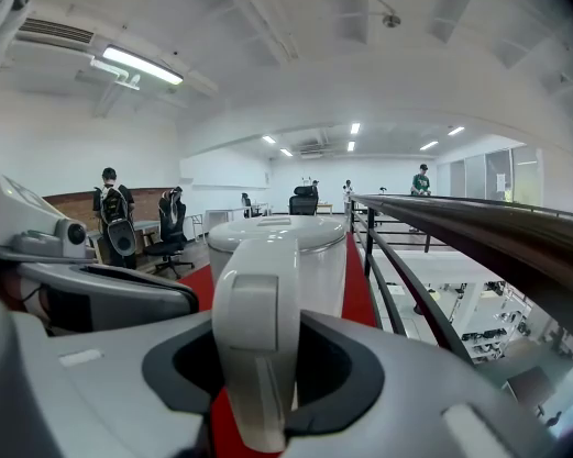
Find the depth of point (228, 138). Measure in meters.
2.641
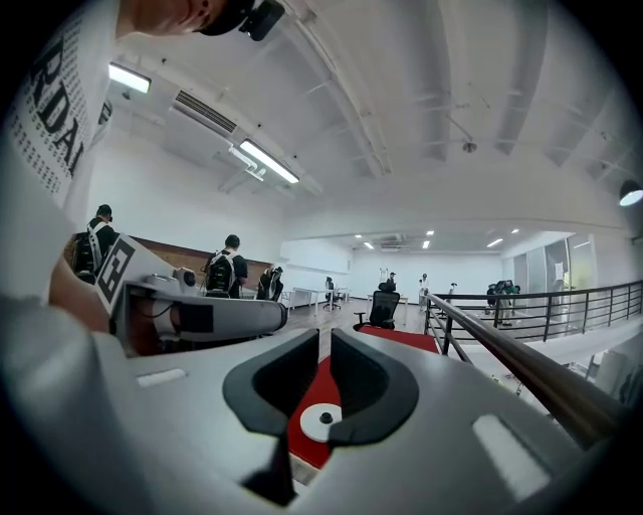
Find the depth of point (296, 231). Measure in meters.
3.698
